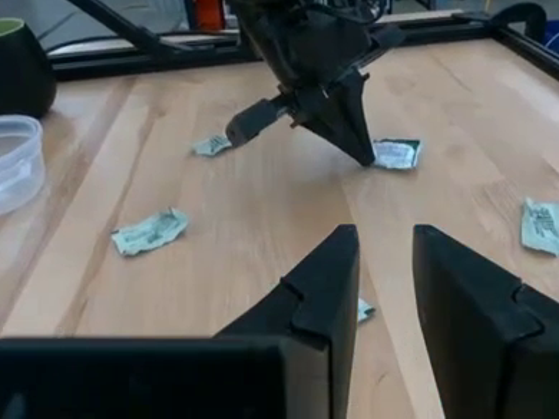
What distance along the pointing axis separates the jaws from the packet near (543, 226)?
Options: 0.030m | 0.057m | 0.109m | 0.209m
0.209m

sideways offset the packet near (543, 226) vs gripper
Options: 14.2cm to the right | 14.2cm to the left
14.2cm to the right

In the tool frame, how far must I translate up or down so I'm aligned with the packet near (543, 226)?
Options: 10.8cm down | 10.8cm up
10.8cm down

